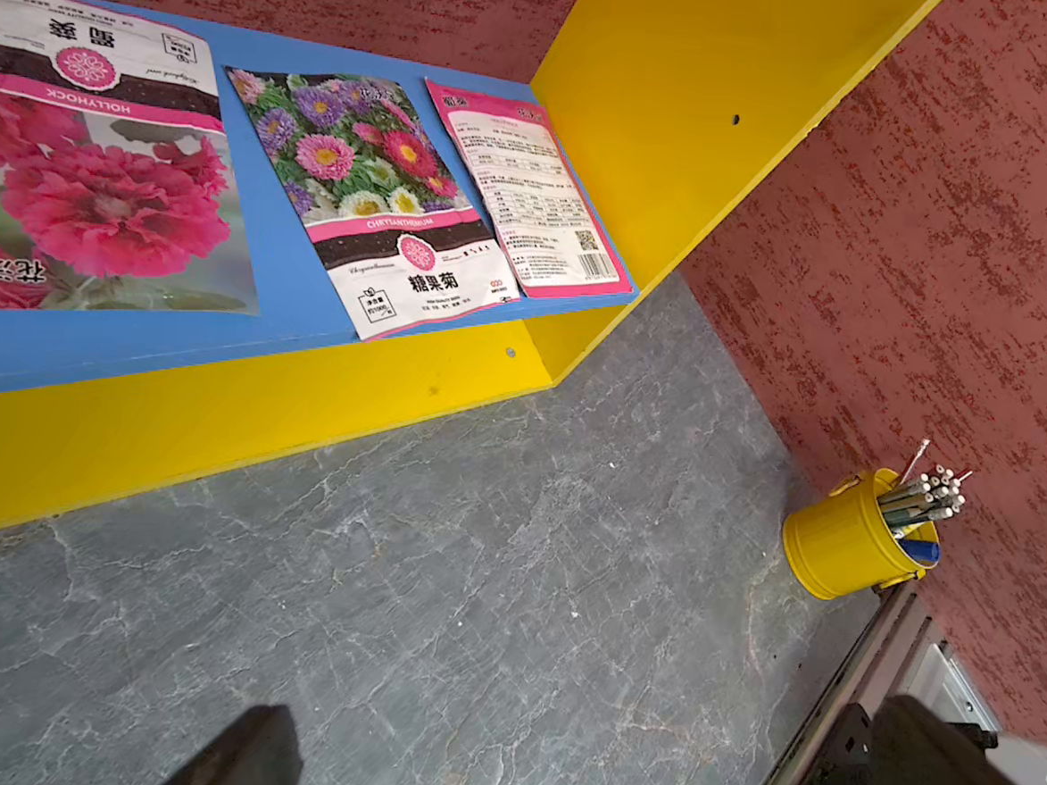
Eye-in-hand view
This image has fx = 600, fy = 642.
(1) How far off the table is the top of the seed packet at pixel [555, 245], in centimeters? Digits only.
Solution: 14.9
